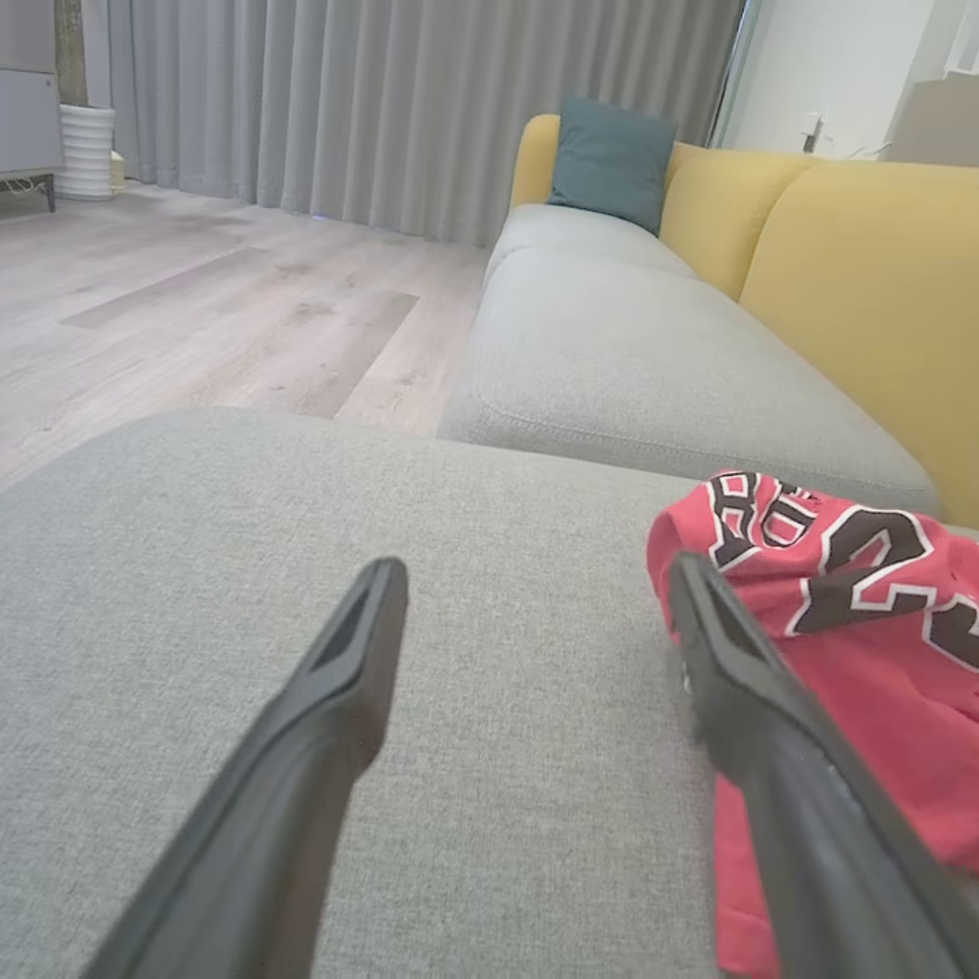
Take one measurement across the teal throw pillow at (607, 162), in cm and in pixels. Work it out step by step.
True span ≈ 42.8 cm
Opposite edges: (557, 149), (663, 178)
Span in pixels = √((663 - 557)² + (178 - 149)²) = 110 px
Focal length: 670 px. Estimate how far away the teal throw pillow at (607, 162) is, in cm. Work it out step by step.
Depth = focal length × true span / span in pixels = 670 × 42.8 / 110 = 260.7 cm
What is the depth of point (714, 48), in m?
3.16
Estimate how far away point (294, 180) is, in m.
3.42
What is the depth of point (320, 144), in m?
3.33
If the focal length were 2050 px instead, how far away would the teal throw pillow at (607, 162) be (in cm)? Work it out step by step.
Depth = focal length × true span / span in pixels = 2050 × 42.8 / 110 = 797.6 cm
